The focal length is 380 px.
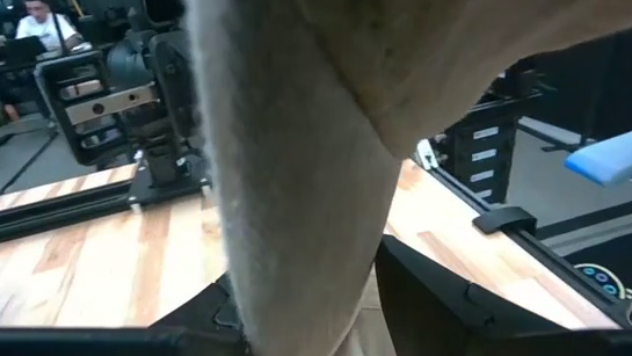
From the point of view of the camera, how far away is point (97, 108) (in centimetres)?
20.6

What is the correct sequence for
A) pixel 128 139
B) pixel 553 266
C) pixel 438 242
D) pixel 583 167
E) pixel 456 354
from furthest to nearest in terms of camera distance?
1. pixel 583 167
2. pixel 438 242
3. pixel 553 266
4. pixel 128 139
5. pixel 456 354

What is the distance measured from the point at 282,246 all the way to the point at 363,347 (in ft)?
0.898

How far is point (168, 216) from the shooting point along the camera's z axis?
53.2 centimetres

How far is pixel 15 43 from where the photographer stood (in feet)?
10.245

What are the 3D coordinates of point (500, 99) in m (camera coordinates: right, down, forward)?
(0.320, -0.137, 0.670)

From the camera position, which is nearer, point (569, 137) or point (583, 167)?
point (583, 167)

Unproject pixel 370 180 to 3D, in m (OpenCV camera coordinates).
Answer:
(0.010, 0.000, 0.071)

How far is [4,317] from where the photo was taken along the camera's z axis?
15.40 inches

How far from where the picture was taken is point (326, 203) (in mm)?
67

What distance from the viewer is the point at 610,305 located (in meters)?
0.304

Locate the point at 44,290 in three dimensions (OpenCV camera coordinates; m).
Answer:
(-0.322, 0.134, 0.423)

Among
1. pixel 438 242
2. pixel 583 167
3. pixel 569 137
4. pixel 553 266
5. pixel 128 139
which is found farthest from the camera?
pixel 569 137

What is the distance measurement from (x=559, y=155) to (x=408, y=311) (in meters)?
2.515

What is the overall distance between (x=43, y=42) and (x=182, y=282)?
3.809 m

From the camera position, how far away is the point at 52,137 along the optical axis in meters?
3.640

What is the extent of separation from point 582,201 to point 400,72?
2.125 meters

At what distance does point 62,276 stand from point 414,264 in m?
0.501

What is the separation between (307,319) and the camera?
75 mm

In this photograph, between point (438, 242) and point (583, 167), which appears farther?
point (583, 167)

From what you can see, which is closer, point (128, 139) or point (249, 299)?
point (249, 299)

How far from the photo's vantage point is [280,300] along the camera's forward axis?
70 millimetres

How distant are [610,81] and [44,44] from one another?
163.48 inches
